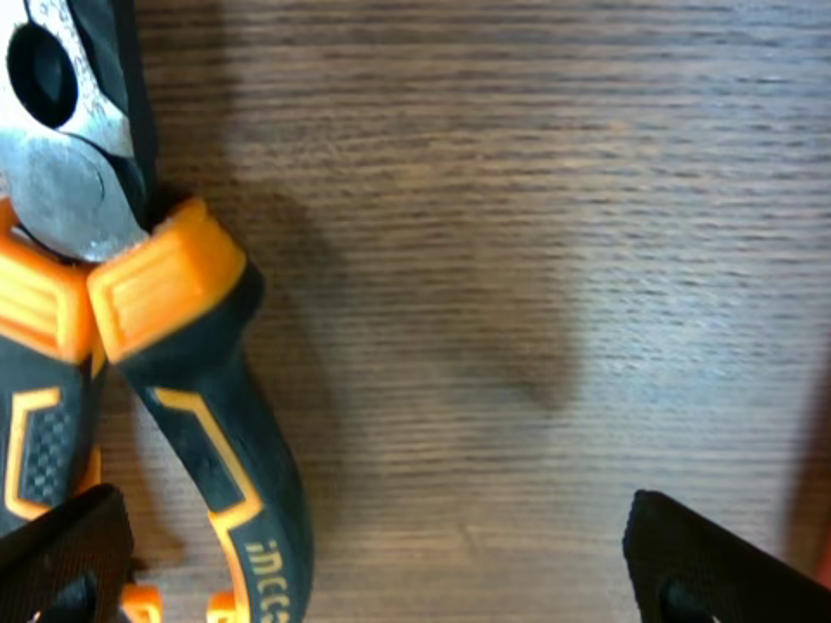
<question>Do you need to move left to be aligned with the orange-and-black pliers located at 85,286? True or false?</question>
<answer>True</answer>
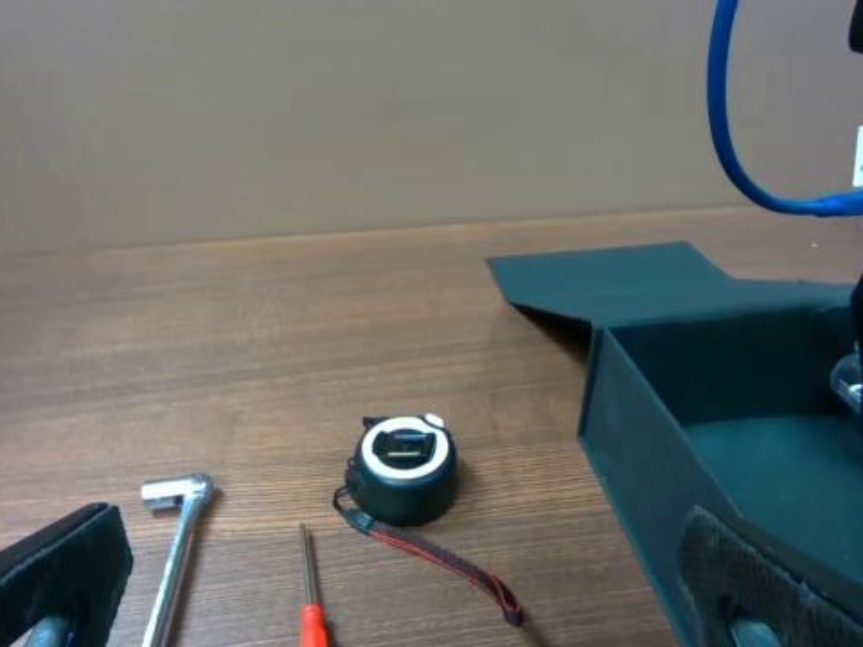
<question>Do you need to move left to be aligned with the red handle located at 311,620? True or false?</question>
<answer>True</answer>
